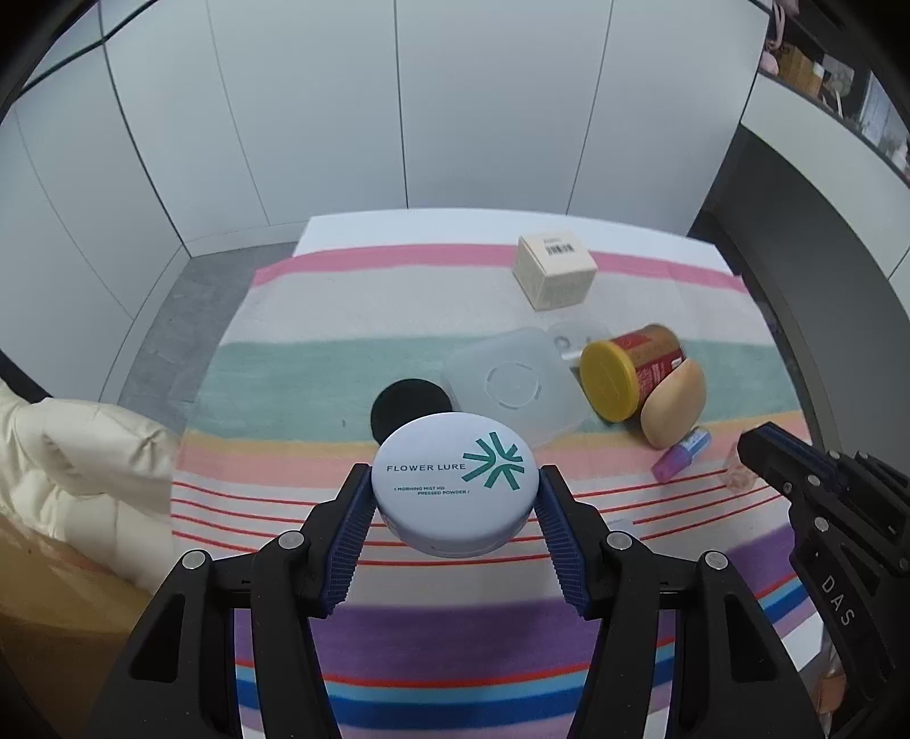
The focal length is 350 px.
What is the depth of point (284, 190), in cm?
84.3
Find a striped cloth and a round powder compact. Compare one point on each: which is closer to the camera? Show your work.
Striped cloth: pixel (285, 353), depth ≈ 26.1 cm
Round powder compact: pixel (455, 484), depth ≈ 10.8 cm
Comparison: 10.8 < 26.1
Closer to the camera: round powder compact
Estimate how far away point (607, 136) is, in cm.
67.4
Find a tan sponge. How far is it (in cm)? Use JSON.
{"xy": [674, 404], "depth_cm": 19.1}
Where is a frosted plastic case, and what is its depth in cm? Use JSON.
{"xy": [512, 393], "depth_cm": 22.1}
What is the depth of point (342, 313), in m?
0.282
